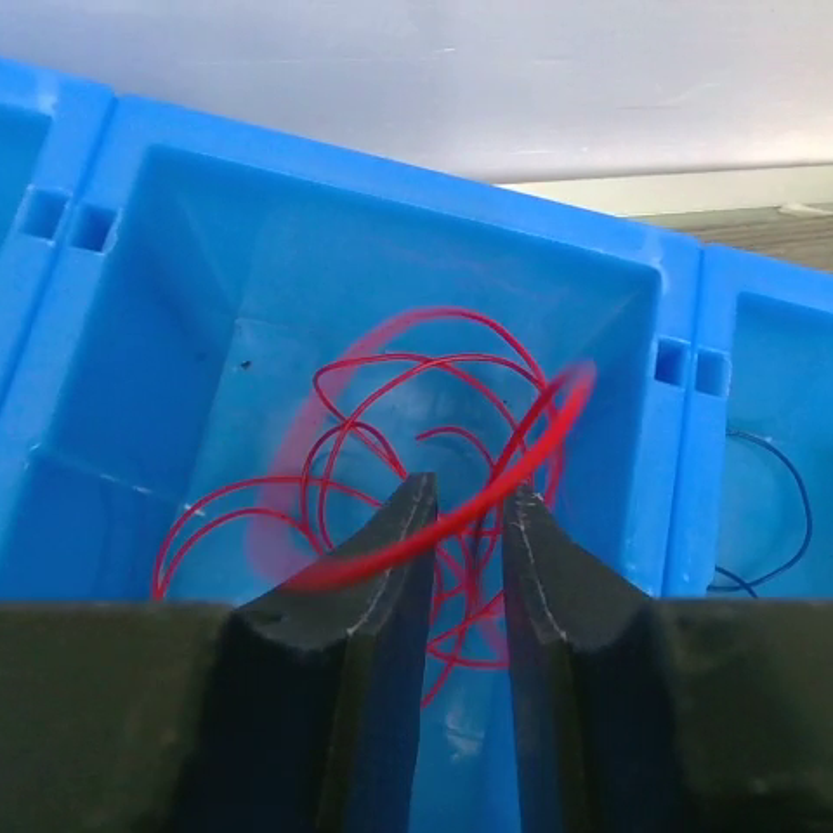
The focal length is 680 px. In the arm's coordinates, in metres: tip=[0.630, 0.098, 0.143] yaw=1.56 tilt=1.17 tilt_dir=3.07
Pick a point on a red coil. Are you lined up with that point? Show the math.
Red coil: pixel (426, 372)
Where the gripper would land if lowered vertically: (462, 501)
Error right in the picture: about -0.003 m
Error up in the picture: about 0.068 m
Picture right, in the arm's axes = (cos(yaw), sin(yaw)) = (cos(1.56), sin(1.56)) = (0.011, 1.000)
Picture up, in the arm's axes = (-sin(yaw), cos(yaw)) = (-1.000, 0.011)
Move = error right * picture right + error up * picture up = -0.003 * (0.011, 1.000) + 0.068 * (-1.000, 0.011) = (-0.068, -0.002) m
New position = tip + move = (0.630, 0.098) + (-0.068, -0.002) = (0.562, 0.096) m
Length of the move = sqrt((-0.068)^2 + (-0.002)^2) = 0.068 m
Lined up (within 0.02 m)? 0.068 >= 0.02, so no
